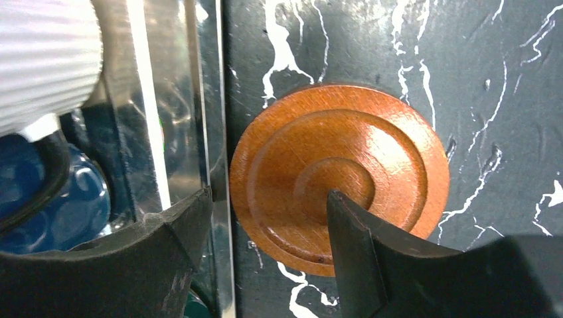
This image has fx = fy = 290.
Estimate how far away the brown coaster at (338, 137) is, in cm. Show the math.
Actual span ≈ 10.6 cm
Opposite edges: (237, 215), (436, 135)
Span in pixels = sqrt((436 - 237)^2 + (215 - 135)^2) = 214 px
Distance from the camera = focal length * actual span / span in pixels = 290 * 10.6 / 214 = 14.4 cm
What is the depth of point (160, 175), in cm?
16.5
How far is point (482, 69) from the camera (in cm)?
12.6
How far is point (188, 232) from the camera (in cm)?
11.3
